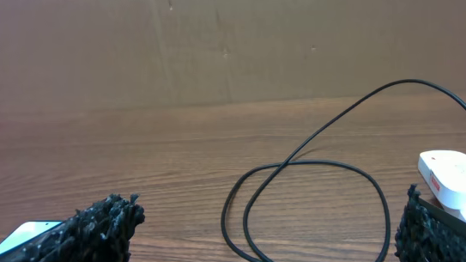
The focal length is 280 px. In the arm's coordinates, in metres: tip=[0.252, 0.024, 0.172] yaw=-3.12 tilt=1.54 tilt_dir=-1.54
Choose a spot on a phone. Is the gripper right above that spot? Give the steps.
Phone: pixel (30, 229)
Where the gripper would land: below the picture
Gap right in the picture ≈ -0.319 m
Gap up in the picture ≈ 0.171 m
Picture right, in the arm's axes = (cos(yaw), sin(yaw)) = (cos(-3.12), sin(-3.12)) = (-1.000, -0.022)
Picture up, in the arm's axes = (-sin(yaw), cos(yaw)) = (0.022, -1.000)
Move = gap right × picture right + gap up × picture up = -0.319 × (-1.000, -0.022) + 0.171 × (0.022, -1.000) = (0.323, -0.164) m
Goal = tip + move = (0.252, 0.024) + (0.323, -0.164) = (0.575, -0.140) m
Length of the move = √(0.323² + (-0.164)²) = 0.362 m
Lined up (within 0.02 m)? 0.362 ≥ 0.02, so no
